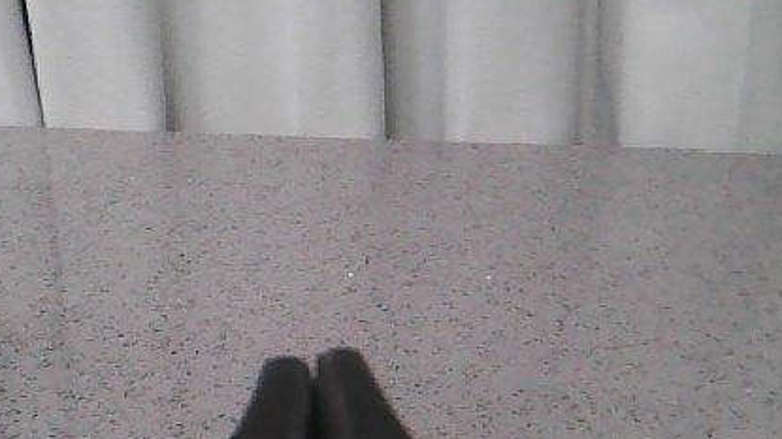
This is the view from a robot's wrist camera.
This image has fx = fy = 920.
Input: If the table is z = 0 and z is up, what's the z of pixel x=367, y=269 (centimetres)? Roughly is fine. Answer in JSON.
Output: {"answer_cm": 0}
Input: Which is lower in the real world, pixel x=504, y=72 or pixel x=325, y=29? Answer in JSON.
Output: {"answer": "pixel x=504, y=72"}
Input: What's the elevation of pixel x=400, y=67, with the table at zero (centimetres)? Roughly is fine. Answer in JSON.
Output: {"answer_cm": 5}
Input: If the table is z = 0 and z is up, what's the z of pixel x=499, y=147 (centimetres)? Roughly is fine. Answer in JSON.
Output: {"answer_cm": 0}
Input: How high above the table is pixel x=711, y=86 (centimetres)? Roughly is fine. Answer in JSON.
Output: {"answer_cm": 5}
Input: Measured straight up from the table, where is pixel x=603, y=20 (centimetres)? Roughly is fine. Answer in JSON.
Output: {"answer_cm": 8}
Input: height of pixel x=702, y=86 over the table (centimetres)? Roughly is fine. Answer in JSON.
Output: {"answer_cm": 5}
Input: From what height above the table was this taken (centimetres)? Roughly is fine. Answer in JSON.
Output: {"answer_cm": 24}
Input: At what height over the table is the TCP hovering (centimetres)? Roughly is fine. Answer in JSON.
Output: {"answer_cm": 17}
